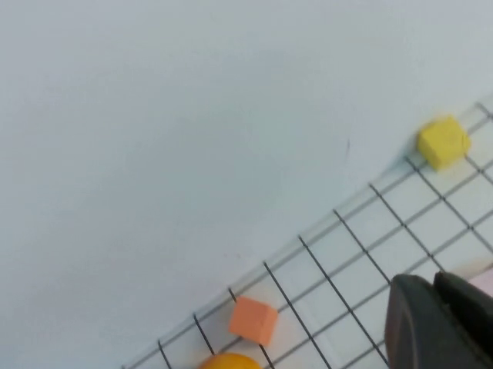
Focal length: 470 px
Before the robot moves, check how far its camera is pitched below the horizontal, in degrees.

58°

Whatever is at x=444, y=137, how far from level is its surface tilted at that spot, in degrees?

4°

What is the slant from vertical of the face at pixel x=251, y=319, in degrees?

87°

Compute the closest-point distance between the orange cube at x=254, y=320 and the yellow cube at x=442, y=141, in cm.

23.9cm

